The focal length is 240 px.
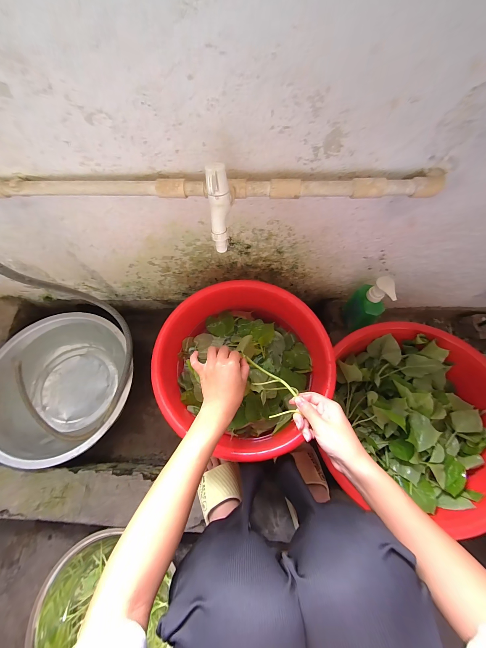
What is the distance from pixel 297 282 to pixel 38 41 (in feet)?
1.916

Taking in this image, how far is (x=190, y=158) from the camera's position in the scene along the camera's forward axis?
352 millimetres

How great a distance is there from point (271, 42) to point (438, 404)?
643mm

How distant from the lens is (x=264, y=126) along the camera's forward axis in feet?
1.019

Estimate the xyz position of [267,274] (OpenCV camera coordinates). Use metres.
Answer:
(0.063, -0.130, 0.633)

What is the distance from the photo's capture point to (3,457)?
2.046 ft

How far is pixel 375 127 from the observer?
31.0cm

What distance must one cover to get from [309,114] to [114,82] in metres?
0.228

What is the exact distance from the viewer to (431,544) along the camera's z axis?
10.28 inches

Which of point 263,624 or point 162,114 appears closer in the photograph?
point 263,624

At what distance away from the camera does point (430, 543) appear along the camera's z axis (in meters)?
0.261

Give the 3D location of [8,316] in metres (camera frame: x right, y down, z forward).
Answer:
(-0.768, -0.024, 0.796)

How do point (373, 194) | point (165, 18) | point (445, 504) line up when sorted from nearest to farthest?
point (165, 18)
point (373, 194)
point (445, 504)

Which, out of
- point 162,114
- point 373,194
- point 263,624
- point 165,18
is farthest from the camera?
point 373,194

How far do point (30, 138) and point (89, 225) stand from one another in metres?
0.164

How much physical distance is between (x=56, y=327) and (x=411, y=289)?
3.584 ft

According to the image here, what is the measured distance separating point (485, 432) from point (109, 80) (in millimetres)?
845

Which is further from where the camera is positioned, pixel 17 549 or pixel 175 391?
pixel 17 549

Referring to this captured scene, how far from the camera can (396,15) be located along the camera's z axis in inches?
8.83

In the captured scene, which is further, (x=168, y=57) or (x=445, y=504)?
(x=445, y=504)

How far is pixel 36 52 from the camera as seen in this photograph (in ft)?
0.827

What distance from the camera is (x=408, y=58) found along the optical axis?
0.249m

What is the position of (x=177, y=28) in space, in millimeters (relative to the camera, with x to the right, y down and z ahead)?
(-63, -283, 233)
